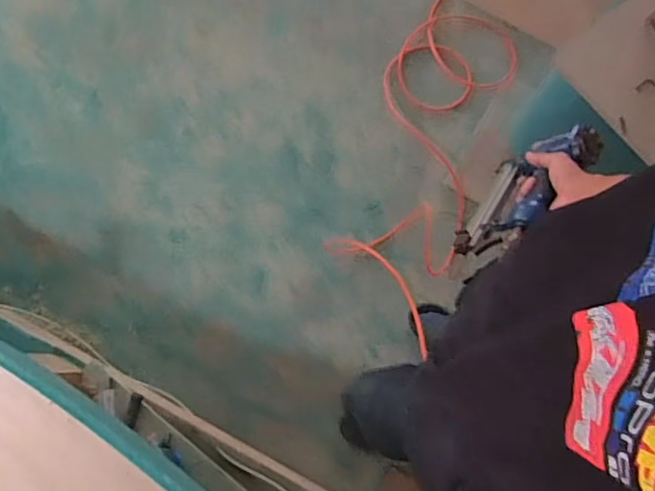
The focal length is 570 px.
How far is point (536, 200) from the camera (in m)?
0.815
